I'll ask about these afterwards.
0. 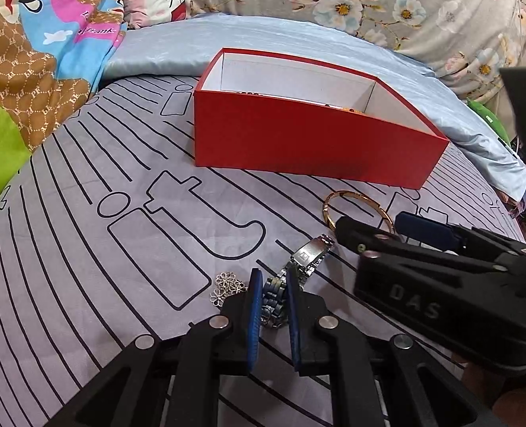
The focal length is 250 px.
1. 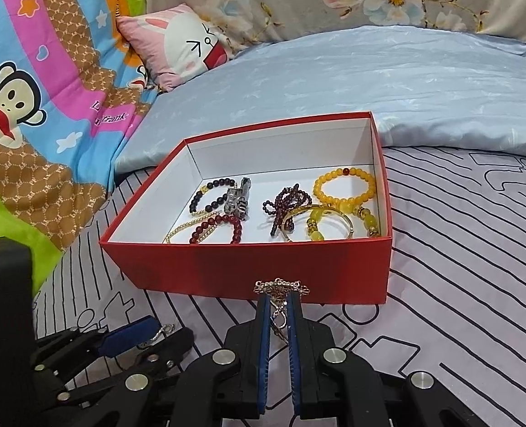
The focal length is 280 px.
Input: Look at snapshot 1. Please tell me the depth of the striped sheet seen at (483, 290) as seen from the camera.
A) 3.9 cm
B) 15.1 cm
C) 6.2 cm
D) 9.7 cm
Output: B
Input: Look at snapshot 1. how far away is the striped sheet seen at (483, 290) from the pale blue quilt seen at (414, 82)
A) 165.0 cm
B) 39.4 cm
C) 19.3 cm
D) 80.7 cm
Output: B
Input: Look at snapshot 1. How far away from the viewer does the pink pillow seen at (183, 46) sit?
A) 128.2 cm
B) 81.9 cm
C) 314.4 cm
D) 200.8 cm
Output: B
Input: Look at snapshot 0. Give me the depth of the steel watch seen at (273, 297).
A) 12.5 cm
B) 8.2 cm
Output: A
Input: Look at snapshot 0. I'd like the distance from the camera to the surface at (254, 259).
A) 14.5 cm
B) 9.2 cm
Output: A
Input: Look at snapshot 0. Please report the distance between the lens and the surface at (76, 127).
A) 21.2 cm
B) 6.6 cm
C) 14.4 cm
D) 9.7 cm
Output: A
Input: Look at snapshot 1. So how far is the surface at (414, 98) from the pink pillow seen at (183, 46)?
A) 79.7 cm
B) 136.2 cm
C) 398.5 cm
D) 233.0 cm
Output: A
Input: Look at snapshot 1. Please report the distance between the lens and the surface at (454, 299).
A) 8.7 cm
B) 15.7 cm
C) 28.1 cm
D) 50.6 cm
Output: B
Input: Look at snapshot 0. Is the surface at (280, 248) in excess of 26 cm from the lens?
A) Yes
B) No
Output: B
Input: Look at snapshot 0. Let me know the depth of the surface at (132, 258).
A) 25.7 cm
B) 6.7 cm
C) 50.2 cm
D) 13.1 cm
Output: D
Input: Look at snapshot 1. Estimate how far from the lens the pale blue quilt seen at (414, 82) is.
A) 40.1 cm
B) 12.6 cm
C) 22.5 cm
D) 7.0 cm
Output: A
